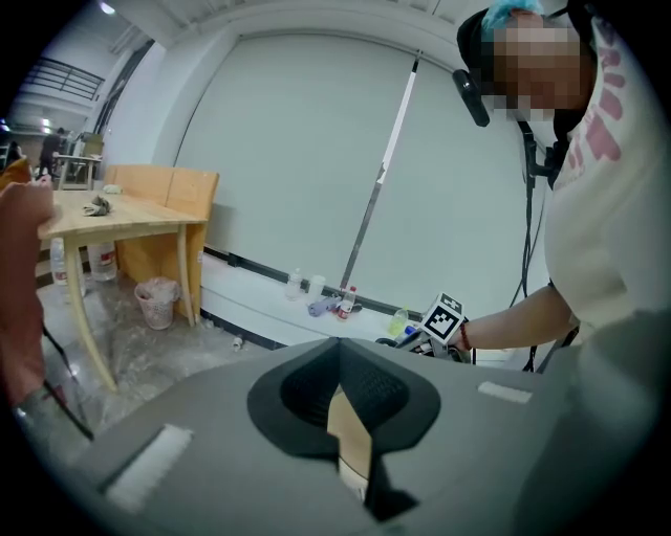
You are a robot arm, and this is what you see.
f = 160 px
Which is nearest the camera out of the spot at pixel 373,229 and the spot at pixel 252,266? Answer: spot at pixel 373,229
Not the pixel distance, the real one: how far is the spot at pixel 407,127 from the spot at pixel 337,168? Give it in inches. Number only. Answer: 21.8
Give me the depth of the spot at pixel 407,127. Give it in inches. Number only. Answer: 30.7
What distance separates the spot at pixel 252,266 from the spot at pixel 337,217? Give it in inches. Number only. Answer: 28.2
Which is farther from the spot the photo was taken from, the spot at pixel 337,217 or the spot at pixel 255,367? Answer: spot at pixel 337,217
